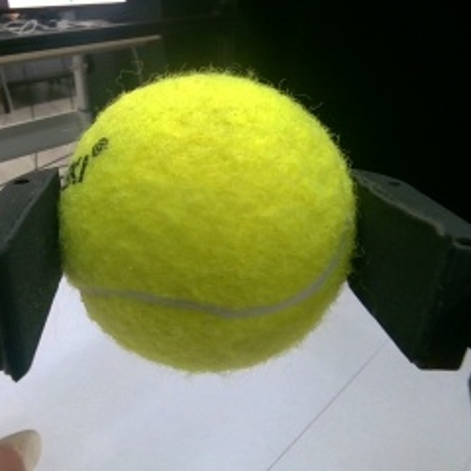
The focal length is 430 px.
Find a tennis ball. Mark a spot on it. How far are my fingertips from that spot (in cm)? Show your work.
Where the fingertips would meet: at (193, 216), depth ≈ 10.8 cm
Tennis ball: at (207, 201), depth ≈ 8.5 cm
Forward = object depth − fingertip depth = 8.5 − 10.8 = -2.3 cm
Right of the fingertips ≈ 0.2 cm
Down from the fingertips ≈ -0.2 cm
Straight-line distance = √(forward² + right² + down²) = √((-2.3)² + 0.2² + (-0.2)²) = 2.3 cm
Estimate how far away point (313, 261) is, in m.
0.091
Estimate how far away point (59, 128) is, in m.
2.021
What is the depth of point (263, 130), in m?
0.088
